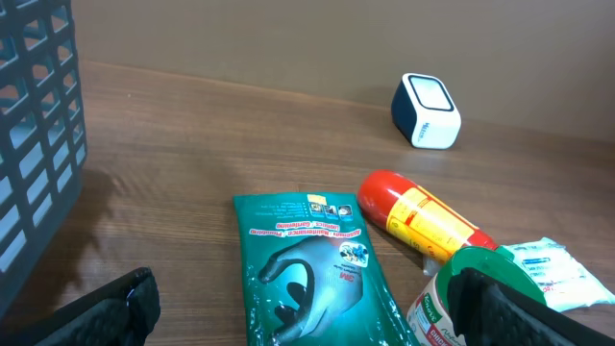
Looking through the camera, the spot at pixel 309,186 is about 39.1 centimeters away.
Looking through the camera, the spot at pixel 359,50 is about 57.5 centimeters away.
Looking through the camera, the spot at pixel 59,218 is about 26.3 centimeters away.
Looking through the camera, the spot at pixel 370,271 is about 28.4 centimeters away.
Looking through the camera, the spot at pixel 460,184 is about 47.2 centimeters away.
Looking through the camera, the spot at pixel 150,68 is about 56.1 centimeters away.
